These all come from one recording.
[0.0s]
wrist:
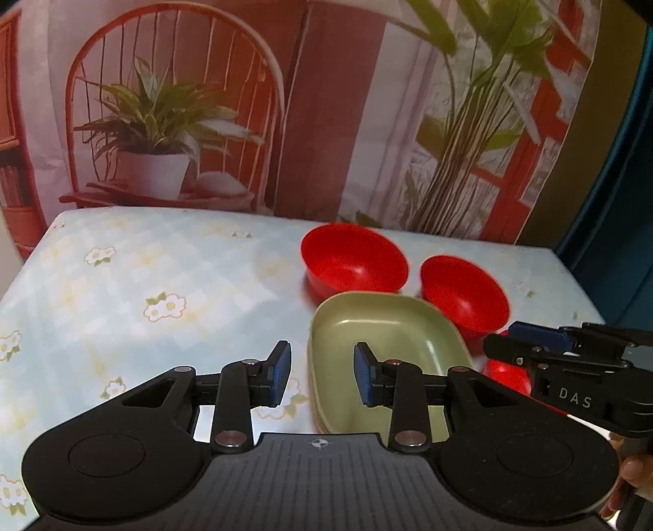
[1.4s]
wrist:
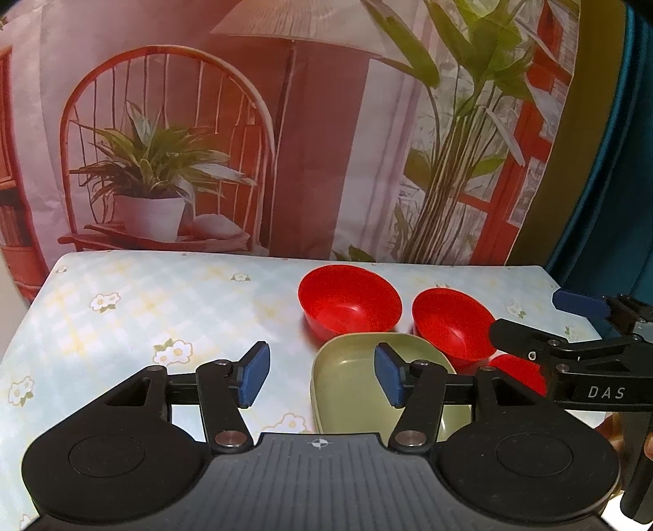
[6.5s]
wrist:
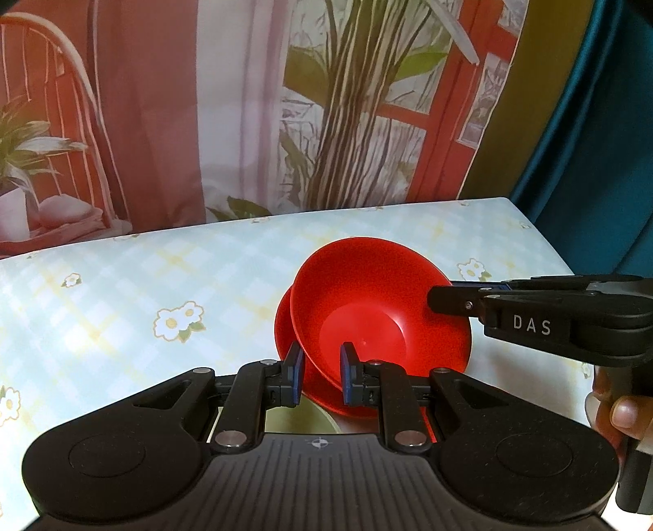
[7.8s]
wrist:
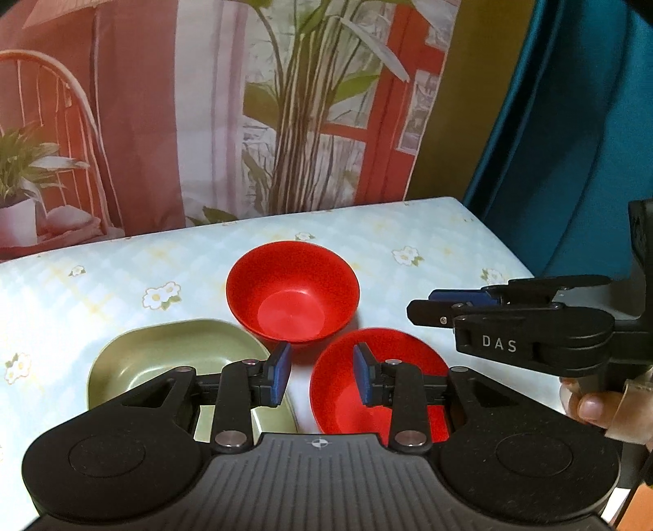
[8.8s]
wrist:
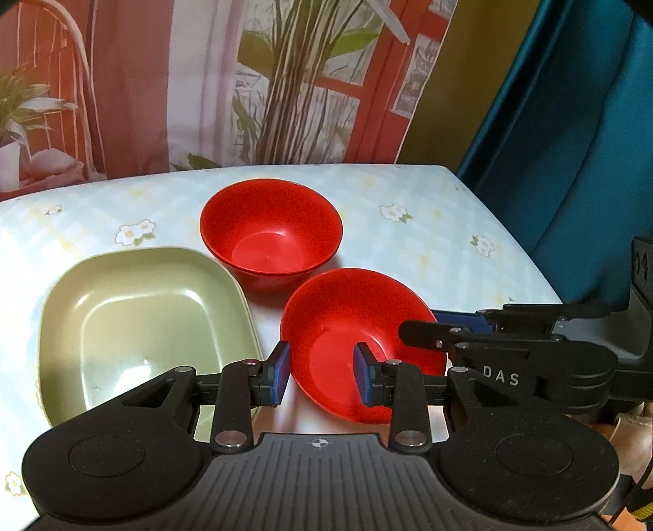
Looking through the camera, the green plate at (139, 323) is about 20.0 cm away.
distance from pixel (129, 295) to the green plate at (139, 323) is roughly 2.4 cm
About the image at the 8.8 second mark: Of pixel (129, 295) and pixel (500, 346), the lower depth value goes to pixel (500, 346).
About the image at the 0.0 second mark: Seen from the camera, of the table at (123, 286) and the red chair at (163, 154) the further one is the red chair.
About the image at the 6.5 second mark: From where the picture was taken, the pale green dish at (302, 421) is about 15.9 cm away.
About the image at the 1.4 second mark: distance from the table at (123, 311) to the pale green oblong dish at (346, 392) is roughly 28.4 cm
